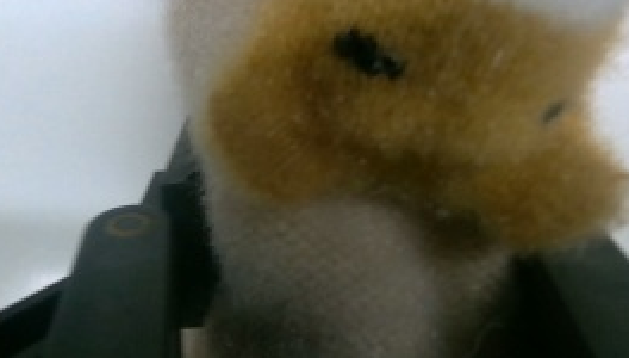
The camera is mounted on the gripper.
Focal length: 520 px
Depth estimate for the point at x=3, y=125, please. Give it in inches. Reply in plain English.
The point at x=3, y=125 has a depth from the camera of 4.5 in.
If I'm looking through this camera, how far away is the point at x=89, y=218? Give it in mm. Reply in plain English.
In this image, the depth of the point at x=89, y=218 is roughly 121 mm.
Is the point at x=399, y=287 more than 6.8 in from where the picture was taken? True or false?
false
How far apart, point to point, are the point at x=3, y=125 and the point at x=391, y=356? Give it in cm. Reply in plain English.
Measured in 3D, the distance from the point at x=3, y=125 to the point at x=391, y=356 is 9.9 cm.
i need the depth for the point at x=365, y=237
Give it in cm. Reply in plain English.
The point at x=365, y=237 is at a depth of 7.1 cm.
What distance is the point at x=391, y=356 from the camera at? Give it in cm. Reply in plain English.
The point at x=391, y=356 has a depth from the camera of 7.2 cm.
